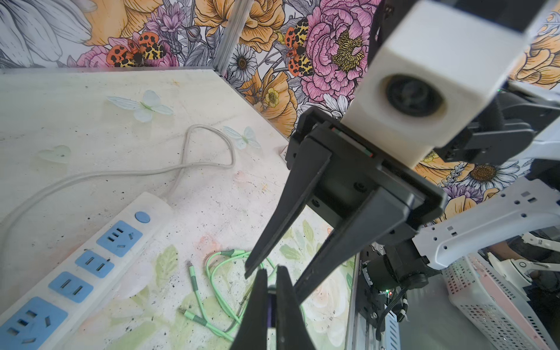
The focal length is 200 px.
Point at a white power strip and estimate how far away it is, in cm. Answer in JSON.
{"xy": [49, 312], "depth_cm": 18.0}
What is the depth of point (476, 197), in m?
0.600
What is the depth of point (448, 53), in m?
0.057
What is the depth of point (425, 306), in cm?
53.5
